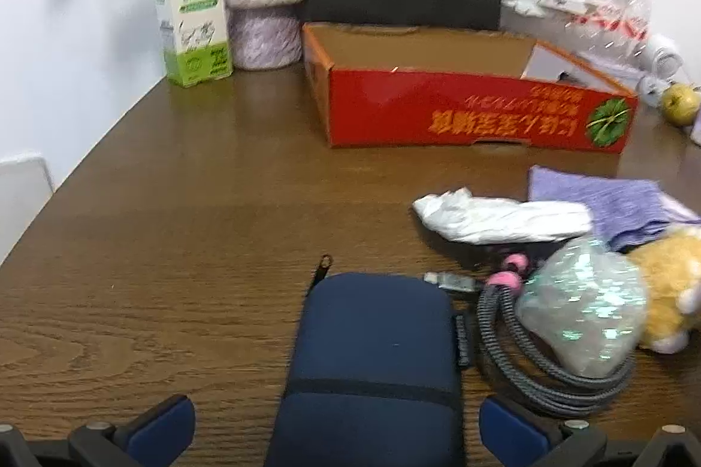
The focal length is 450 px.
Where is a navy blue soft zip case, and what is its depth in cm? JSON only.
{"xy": [368, 431], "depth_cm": 15.0}
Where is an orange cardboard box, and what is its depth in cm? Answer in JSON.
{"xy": [384, 85], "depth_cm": 32.7}
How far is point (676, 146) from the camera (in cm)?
45.1
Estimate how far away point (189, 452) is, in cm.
16.9
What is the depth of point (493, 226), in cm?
23.6
